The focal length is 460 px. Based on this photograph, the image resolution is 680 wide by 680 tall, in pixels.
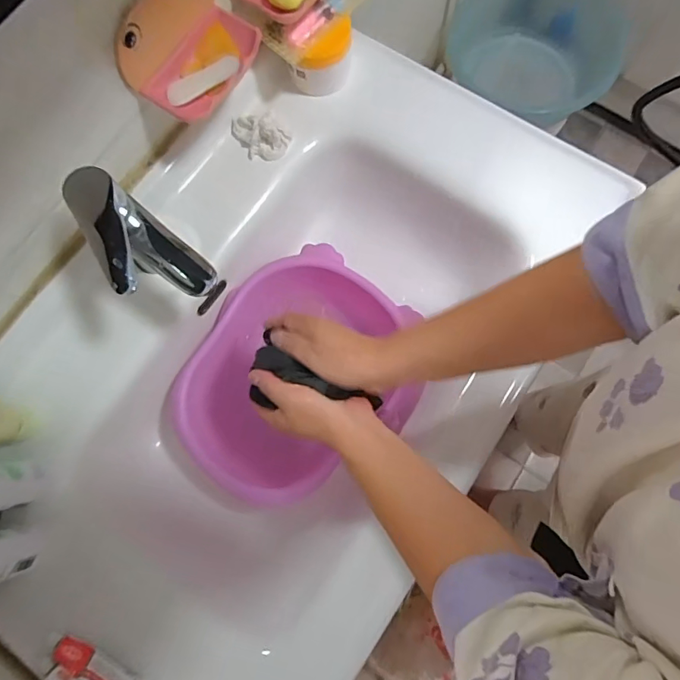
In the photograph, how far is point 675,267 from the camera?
0.28 m

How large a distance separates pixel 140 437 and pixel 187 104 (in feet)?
1.24

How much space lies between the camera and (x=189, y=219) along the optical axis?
0.57 m

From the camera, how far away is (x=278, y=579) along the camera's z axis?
53.3 cm

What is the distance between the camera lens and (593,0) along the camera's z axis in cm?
99.6

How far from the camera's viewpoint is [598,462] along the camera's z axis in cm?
30.3

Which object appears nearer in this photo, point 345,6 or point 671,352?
point 671,352

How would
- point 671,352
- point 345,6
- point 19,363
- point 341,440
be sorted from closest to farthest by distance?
point 671,352
point 341,440
point 19,363
point 345,6

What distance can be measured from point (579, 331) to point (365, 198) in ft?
1.14

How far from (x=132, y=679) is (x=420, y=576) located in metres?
0.31

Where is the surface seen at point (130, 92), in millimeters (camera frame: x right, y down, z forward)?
(-207, -245, 453)

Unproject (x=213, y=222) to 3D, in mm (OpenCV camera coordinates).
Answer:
(-158, -148, 576)

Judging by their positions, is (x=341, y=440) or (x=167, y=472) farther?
(x=167, y=472)

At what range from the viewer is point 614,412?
302 mm

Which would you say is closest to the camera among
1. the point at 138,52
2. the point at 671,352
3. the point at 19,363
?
the point at 671,352

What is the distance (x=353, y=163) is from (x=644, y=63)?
956 mm

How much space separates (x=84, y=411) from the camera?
1.733 ft

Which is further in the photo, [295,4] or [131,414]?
[131,414]

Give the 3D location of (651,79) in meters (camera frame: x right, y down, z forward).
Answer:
(0.754, -0.633, 1.112)

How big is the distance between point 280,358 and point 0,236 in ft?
0.92

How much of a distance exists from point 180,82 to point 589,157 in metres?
0.46

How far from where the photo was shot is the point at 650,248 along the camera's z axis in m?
0.29

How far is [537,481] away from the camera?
3.769ft
